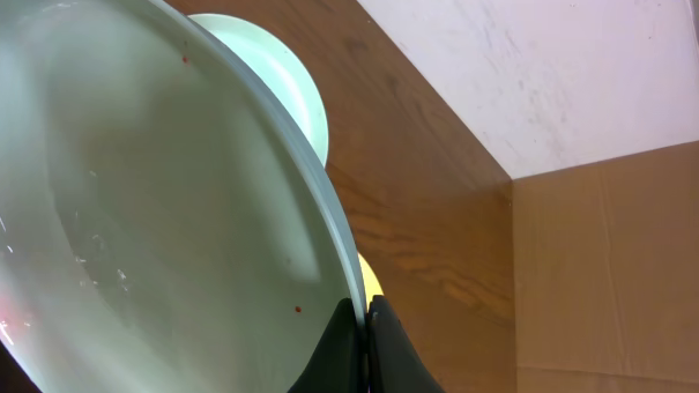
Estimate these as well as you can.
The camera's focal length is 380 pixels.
Query: What margin of depth does the surface at (649, 162) have over the surface at (328, 13)?
Result: roughly 218 millimetres
Query: What margin of depth does the surface at (538, 239) have over the surface at (542, 30)?
Result: roughly 236 millimetres
Query: How far does the surface at (618, 69) lie from the point of view of this shot?
Result: roughly 603 millimetres
